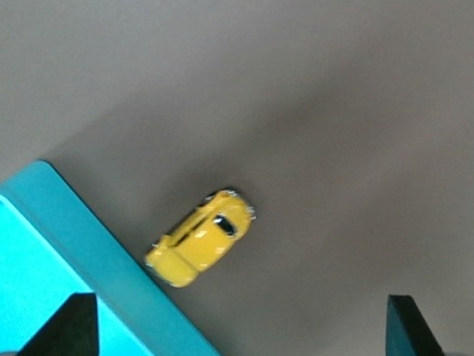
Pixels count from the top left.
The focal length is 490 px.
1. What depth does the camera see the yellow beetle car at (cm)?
43.2
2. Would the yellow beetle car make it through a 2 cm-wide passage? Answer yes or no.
No
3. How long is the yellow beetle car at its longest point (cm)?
10.5
